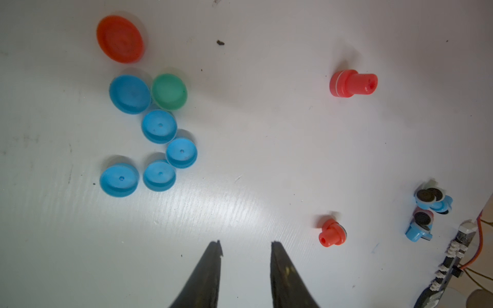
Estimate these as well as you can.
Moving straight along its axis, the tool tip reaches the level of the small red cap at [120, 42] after 7.6 centimeters.
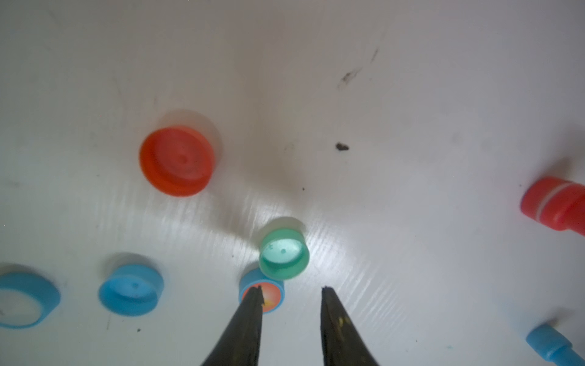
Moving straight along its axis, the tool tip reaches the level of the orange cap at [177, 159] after 1.7 centimeters.
